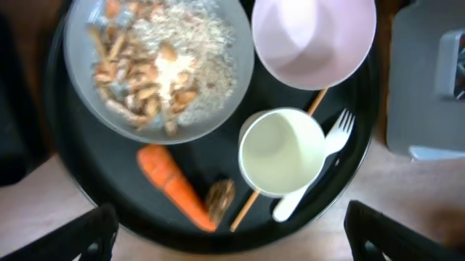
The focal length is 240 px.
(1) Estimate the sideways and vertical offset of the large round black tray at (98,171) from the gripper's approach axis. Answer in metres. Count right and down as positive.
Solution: [-0.155, 0.090]
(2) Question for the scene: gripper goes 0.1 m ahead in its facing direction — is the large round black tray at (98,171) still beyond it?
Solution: Yes.
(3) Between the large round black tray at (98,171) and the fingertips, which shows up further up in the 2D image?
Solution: The large round black tray at (98,171).
